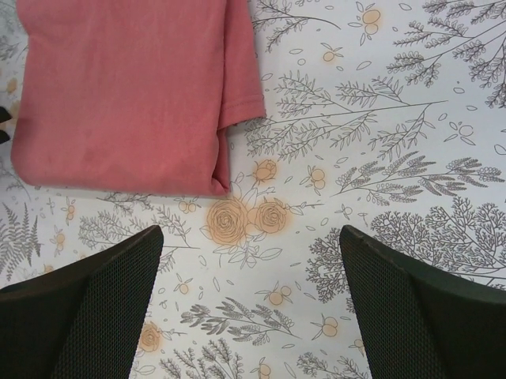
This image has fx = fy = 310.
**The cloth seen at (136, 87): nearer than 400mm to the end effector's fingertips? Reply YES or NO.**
YES

